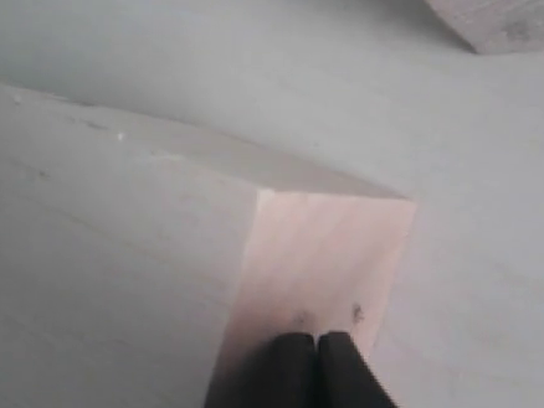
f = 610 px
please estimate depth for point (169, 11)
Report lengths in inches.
8.6 inches from the camera.
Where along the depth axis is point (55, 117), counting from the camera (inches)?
Looks like 5.0 inches.
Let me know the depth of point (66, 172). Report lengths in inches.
I'd say 4.9 inches.
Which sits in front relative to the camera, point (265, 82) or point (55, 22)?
Point (265, 82) is the nearer one.
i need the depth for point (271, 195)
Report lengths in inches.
Somewhere near 4.0 inches.
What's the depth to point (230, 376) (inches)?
Estimated at 4.3 inches.
